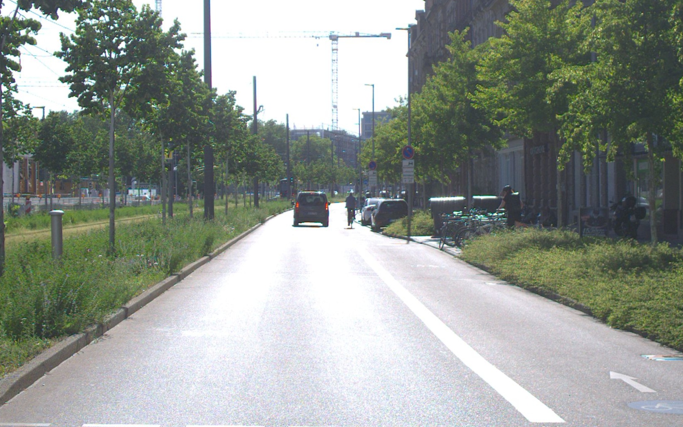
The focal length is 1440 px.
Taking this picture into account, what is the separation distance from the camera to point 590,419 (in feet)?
34.1

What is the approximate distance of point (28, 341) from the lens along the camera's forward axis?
44.8 feet

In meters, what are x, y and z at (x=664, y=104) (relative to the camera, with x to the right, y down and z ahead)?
(5.79, -1.94, 25.89)

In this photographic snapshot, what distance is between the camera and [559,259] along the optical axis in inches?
1045

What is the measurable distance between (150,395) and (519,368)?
390 cm

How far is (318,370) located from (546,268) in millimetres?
13646

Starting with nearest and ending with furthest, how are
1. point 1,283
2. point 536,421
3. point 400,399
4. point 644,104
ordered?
1. point 536,421
2. point 400,399
3. point 1,283
4. point 644,104

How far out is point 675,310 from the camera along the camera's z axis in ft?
56.1

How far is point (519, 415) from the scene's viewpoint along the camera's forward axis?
10467mm

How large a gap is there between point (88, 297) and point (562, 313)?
768 cm

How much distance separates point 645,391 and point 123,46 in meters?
15.5

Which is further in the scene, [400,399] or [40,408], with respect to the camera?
[400,399]

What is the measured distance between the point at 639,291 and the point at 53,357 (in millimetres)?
9544

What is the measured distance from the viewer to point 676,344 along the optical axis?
15.8 meters

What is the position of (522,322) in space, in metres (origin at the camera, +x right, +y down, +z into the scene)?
(2.35, 1.40, 18.69)

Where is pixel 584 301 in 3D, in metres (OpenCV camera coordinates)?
(3.66, 1.31, 21.75)

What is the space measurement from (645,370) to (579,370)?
62cm

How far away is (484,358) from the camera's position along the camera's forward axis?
14.2 m

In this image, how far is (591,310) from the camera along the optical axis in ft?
68.9

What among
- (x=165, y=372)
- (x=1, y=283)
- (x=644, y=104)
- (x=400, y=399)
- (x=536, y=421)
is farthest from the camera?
(x=644, y=104)

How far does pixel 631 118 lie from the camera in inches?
1007

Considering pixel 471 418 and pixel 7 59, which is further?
pixel 7 59

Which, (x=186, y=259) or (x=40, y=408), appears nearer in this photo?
(x=40, y=408)
